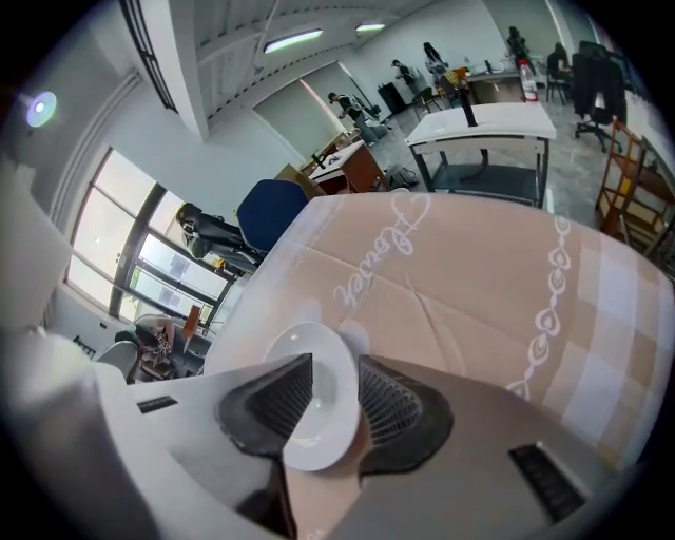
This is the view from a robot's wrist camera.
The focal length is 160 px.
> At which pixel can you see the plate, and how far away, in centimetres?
(315, 422), 11.3 centimeters
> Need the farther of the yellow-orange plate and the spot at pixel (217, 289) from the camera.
not in the image
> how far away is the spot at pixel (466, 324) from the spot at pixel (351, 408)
10.6 centimeters
